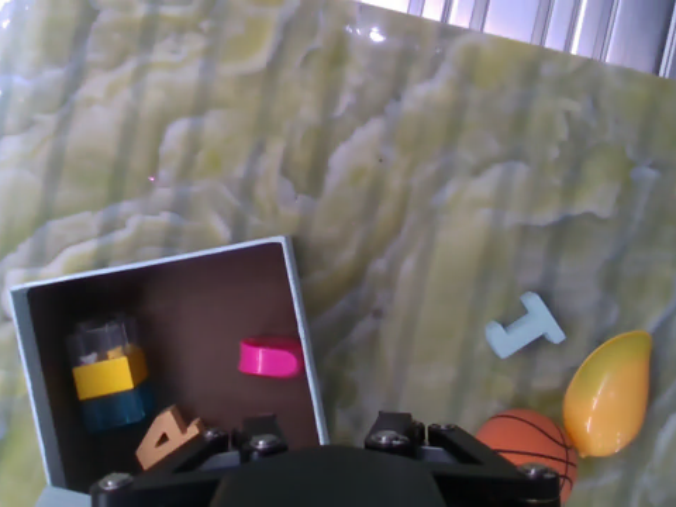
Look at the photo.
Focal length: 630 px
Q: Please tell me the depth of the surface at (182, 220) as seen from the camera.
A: It's about 398 millimetres away.
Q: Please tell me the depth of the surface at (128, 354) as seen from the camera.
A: It's about 374 millimetres away.
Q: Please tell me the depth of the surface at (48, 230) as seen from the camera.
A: It's about 396 millimetres away.
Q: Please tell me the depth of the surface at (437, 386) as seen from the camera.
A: It's about 407 millimetres away.
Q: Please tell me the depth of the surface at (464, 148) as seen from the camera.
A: It's about 400 millimetres away.
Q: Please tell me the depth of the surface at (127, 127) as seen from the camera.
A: It's about 394 millimetres away.
